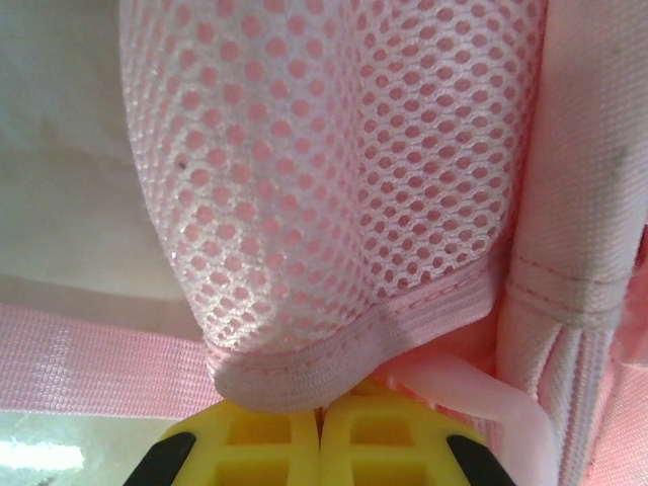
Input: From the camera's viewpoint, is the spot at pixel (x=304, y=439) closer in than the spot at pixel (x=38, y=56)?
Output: yes
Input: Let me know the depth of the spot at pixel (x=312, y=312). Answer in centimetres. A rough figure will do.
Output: 7 centimeters
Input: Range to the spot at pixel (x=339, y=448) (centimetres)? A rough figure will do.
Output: 6 centimeters
